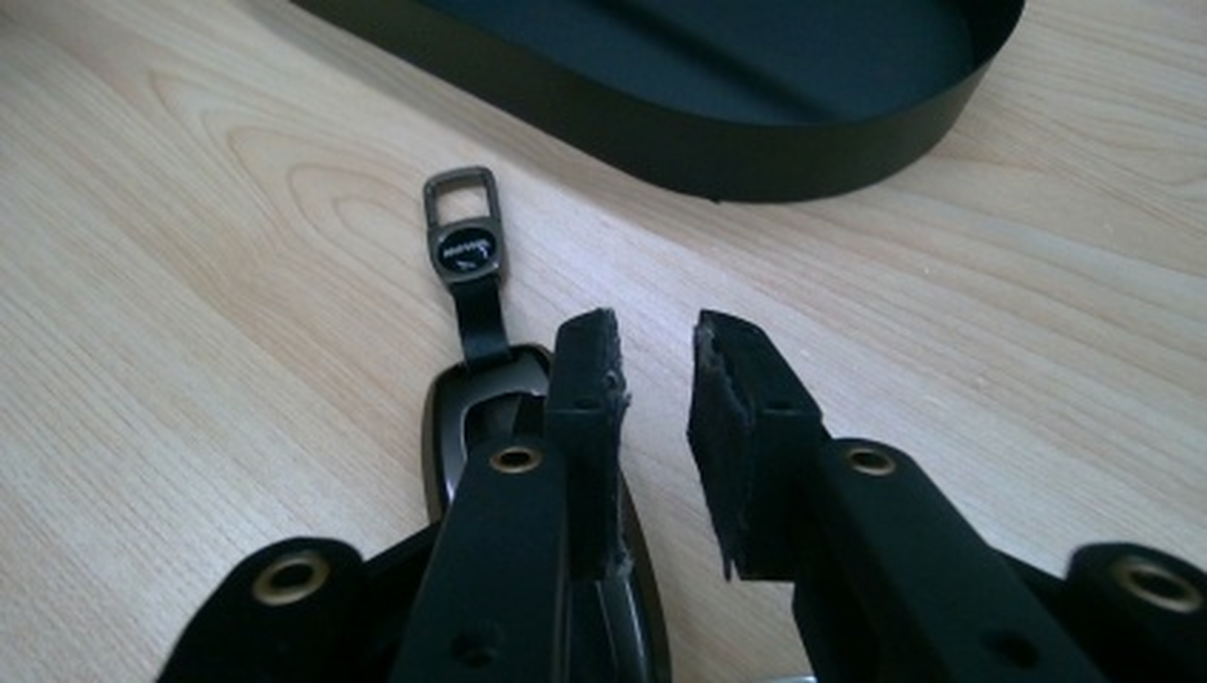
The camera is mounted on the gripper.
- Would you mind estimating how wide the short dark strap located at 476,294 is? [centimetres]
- 1.1 centimetres
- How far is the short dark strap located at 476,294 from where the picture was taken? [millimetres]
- 156 millimetres
